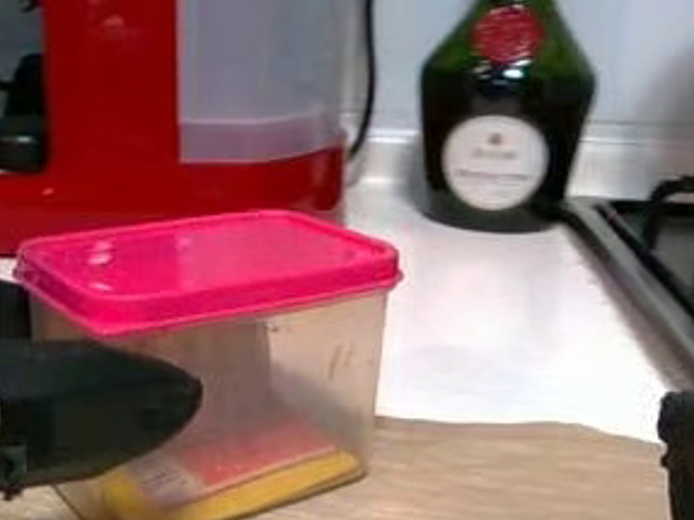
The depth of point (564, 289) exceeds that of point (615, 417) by 6.0 in.
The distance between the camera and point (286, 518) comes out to 9.9 in.
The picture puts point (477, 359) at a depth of 14.9 in.
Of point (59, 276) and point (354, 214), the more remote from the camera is point (354, 214).
